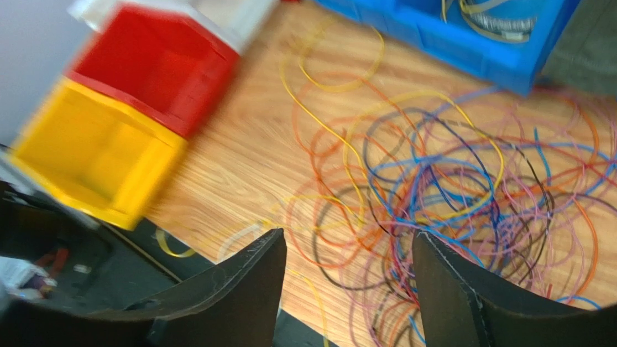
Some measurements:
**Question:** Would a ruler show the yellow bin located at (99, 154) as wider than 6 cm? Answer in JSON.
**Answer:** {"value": true}

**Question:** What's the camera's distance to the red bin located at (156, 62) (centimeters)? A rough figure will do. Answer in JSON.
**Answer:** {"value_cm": 51}

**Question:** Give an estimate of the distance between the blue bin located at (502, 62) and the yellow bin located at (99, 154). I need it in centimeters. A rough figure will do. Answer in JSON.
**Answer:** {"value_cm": 51}

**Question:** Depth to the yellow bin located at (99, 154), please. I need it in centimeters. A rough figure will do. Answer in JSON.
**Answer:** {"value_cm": 49}

